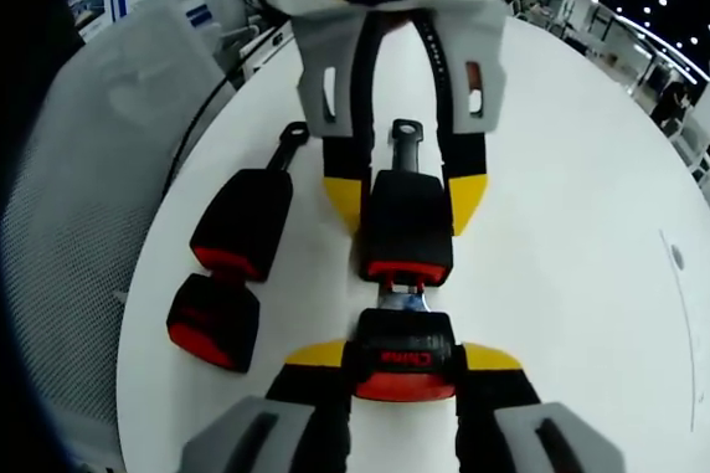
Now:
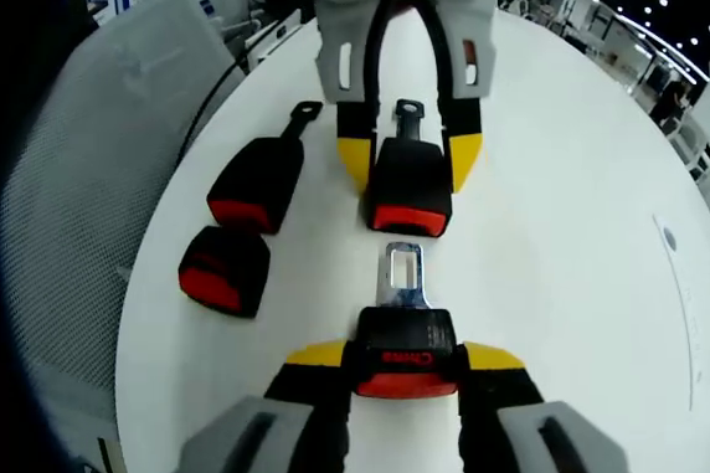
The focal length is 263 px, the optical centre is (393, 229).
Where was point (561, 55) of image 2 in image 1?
[563, 60]
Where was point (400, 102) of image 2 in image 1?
[396, 122]
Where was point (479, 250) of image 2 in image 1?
[483, 294]
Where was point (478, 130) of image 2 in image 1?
[482, 170]
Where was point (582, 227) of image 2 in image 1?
[590, 258]
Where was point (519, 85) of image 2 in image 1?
[523, 96]
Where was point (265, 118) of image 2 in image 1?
[253, 141]
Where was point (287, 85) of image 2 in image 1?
[277, 102]
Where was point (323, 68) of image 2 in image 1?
[305, 97]
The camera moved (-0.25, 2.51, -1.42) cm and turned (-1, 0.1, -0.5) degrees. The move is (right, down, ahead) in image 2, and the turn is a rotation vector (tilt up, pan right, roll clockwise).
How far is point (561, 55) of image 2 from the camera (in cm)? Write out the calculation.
In image 1: (563, 60)
Lens distortion: too large to triangulate
Estimated depth ≈ 60.5 cm
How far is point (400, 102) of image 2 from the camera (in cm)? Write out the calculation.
In image 1: (396, 122)
Lens distortion: too large to triangulate
Estimated depth ≈ 24.5 cm
